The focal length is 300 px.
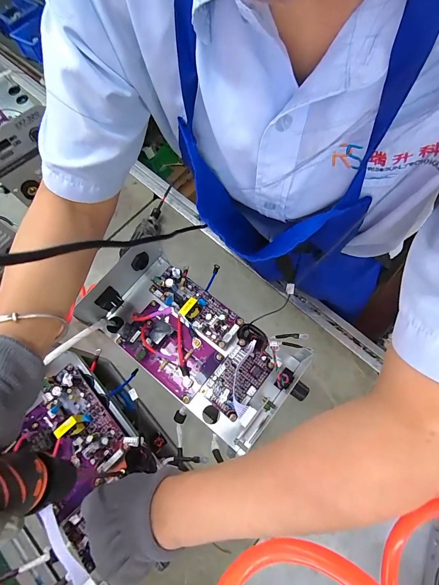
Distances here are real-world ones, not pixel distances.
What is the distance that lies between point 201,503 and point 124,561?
0.10 metres

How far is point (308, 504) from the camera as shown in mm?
183

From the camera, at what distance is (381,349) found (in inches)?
22.02

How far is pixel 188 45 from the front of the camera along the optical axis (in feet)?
0.66

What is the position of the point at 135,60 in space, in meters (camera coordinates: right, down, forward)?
(-0.065, -0.180, 0.234)

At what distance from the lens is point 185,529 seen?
23.8 cm

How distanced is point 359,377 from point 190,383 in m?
0.33

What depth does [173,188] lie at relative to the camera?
0.69 meters

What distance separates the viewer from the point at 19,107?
0.67 metres

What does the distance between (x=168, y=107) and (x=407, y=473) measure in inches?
12.20

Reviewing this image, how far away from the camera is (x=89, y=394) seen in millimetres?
410

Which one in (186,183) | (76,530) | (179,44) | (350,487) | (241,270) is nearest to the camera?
(350,487)

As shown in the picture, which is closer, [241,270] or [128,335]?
[128,335]

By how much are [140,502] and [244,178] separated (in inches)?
11.82

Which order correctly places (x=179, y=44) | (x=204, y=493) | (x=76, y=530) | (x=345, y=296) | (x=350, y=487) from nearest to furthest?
(x=350, y=487)
(x=179, y=44)
(x=204, y=493)
(x=76, y=530)
(x=345, y=296)

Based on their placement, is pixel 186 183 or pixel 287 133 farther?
pixel 186 183

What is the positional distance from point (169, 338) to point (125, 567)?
0.24m

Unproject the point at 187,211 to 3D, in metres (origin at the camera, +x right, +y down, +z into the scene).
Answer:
(-0.074, -0.188, 0.698)

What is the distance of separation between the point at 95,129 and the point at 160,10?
3.84 inches

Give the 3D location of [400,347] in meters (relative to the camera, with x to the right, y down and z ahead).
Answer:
(0.105, 0.032, 0.175)

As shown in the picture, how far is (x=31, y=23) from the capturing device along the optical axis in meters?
0.86

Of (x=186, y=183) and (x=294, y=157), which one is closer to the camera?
(x=294, y=157)

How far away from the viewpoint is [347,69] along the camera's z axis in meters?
0.16
